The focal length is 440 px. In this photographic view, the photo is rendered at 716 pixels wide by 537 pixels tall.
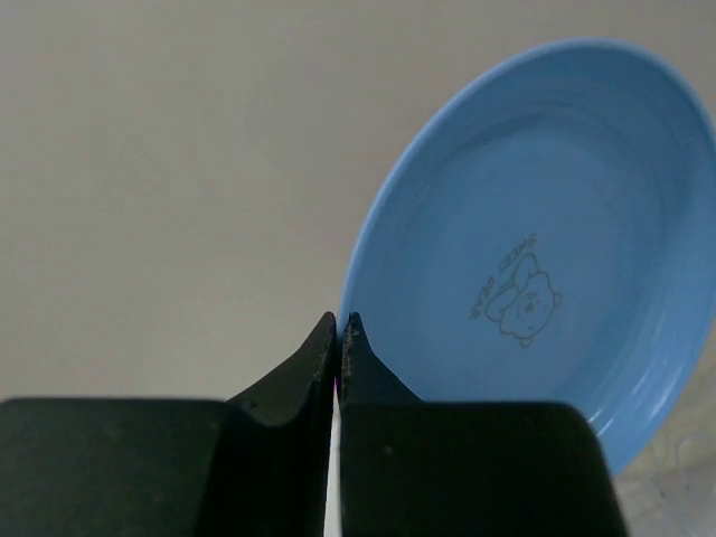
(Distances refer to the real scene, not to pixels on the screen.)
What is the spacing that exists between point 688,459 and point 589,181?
0.368 meters

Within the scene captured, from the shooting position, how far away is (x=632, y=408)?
0.190 meters

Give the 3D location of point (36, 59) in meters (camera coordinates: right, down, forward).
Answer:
(-0.225, -0.149, 0.304)

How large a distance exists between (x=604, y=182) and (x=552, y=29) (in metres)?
0.334

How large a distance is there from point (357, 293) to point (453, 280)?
0.036 meters

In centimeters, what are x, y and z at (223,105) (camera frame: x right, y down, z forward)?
(-10.9, -13.5, 35.2)

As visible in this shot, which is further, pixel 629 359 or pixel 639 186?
pixel 629 359

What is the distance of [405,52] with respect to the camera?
38.0 cm

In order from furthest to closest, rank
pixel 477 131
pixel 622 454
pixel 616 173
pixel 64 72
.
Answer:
pixel 64 72, pixel 622 454, pixel 616 173, pixel 477 131

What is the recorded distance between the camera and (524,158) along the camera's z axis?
15.0 centimetres

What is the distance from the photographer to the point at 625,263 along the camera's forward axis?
6.95 inches

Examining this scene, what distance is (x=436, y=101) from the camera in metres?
0.410

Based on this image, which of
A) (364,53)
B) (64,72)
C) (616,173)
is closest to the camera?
(616,173)

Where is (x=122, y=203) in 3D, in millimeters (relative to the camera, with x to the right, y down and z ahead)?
(-195, -58, 361)

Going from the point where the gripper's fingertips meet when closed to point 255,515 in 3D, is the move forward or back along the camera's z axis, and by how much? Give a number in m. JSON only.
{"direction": "back", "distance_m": 0.102}

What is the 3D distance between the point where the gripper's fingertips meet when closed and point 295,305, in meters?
0.325

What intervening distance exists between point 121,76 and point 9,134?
0.295 ft

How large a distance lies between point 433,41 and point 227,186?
22.1 centimetres

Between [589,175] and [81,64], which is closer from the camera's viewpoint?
[589,175]

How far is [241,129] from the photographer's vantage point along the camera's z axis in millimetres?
365

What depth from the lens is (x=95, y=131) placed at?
33.1 centimetres

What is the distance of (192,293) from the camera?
0.421 meters

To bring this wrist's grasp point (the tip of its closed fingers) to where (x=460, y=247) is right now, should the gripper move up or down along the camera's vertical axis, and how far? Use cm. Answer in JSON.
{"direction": "up", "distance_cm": 2.5}

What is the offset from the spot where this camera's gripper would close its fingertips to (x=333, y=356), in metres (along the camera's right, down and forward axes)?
(0.000, 0.005, -0.037)

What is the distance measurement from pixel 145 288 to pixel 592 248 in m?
0.370

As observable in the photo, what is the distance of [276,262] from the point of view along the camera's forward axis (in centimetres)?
43.6

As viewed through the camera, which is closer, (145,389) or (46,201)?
(46,201)
